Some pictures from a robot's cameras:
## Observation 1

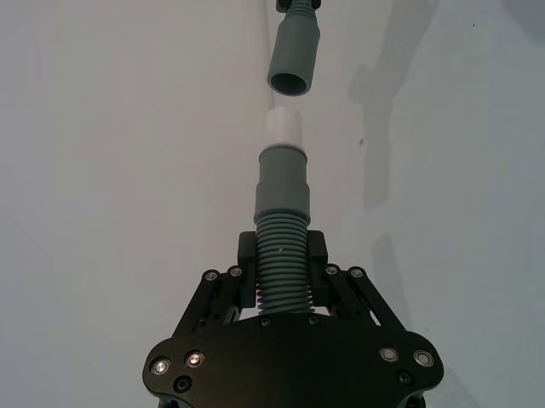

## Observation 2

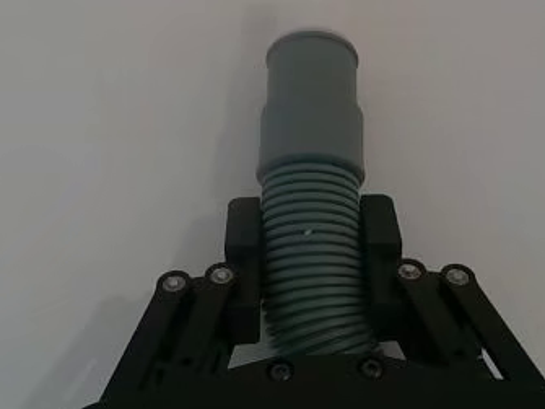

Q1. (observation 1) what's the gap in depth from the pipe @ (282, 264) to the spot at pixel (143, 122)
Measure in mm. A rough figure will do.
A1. 234

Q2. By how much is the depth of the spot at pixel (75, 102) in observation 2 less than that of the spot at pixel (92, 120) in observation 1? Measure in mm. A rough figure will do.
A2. 184

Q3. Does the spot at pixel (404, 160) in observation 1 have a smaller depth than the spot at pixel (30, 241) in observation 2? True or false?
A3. False.

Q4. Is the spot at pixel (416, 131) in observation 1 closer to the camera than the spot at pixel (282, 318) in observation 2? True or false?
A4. False.

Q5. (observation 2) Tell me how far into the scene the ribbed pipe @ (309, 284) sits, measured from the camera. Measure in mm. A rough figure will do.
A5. 154

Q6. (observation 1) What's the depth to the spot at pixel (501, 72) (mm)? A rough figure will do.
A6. 173

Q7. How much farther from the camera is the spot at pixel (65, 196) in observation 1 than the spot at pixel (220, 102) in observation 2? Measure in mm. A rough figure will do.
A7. 167

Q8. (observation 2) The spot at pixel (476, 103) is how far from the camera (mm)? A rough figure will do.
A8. 186

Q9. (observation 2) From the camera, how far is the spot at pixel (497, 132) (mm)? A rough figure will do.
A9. 182

